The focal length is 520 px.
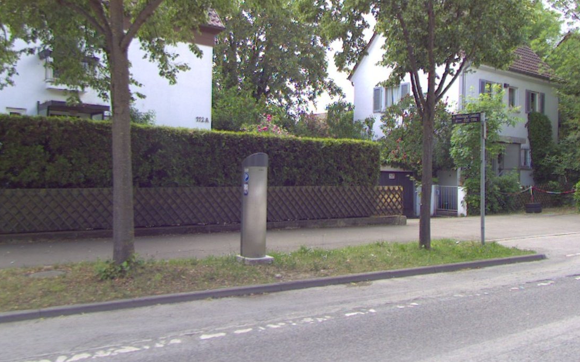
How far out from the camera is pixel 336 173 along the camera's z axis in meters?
14.9

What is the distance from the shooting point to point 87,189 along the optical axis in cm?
1040

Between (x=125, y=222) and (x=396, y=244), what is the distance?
18.3 ft

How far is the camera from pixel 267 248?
9.75 meters

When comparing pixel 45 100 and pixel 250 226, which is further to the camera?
pixel 45 100

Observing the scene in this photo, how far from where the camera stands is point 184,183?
11.7 meters

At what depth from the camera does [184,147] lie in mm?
11575

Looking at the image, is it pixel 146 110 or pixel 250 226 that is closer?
pixel 250 226

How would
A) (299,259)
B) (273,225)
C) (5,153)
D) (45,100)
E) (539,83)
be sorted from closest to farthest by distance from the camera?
(299,259) → (5,153) → (273,225) → (45,100) → (539,83)

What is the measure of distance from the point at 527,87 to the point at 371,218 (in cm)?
1850

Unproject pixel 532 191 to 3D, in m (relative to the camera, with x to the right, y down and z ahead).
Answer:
(11.12, 0.44, 24.46)

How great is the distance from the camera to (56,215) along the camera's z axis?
10128mm

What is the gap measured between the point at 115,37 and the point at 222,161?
564 centimetres

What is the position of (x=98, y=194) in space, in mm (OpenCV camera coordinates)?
(-3970, 273, 10606)

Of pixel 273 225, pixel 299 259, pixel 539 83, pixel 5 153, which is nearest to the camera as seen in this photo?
pixel 299 259

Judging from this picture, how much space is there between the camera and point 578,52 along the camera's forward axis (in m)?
24.6

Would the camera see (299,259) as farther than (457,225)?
No

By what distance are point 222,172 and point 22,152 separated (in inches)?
188

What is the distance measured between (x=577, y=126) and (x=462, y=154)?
886 centimetres

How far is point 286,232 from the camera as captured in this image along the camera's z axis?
1181cm

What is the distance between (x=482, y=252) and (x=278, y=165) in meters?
5.40

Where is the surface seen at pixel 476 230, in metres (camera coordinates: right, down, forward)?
(4.97, 1.26, 14.21)

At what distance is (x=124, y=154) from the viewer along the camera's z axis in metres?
7.06
